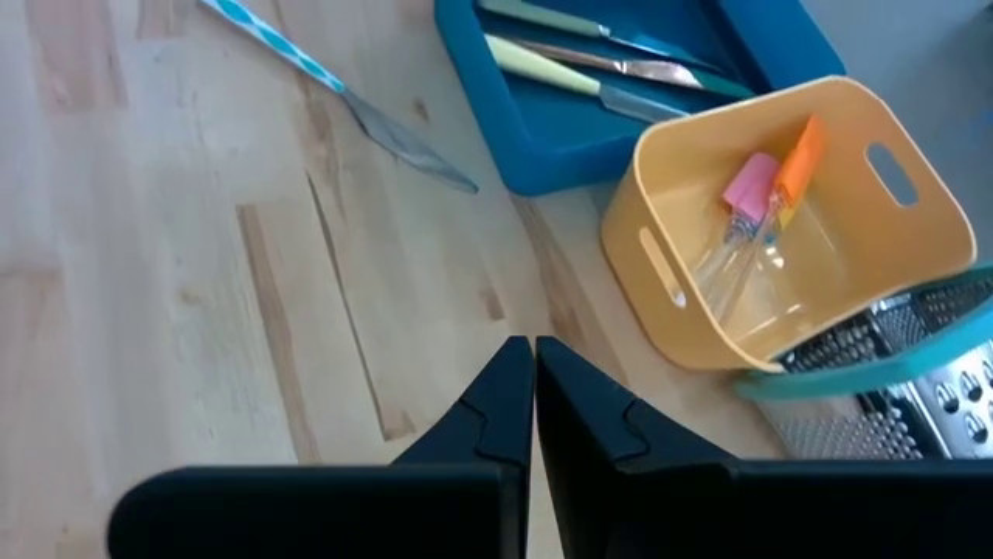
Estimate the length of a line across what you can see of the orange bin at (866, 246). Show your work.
Real span ≈ 21.1 cm
Edges: (628, 297), (911, 141)
Span in pixels = √((911 − 628)² + (297 − 141)²) = 323 px
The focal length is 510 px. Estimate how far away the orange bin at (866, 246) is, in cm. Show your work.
Distance from the camera = focal length × real span ÷ span in pixels = 510 × 21.1 ÷ 323 = 33.3 cm
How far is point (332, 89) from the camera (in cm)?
33.2
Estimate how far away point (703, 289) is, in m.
0.336
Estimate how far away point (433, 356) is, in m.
0.286
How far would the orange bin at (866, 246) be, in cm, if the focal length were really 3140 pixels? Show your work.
Distance from the camera = focal length × real span ÷ span in pixels = 3140 × 21.1 ÷ 323 = 205.1 cm
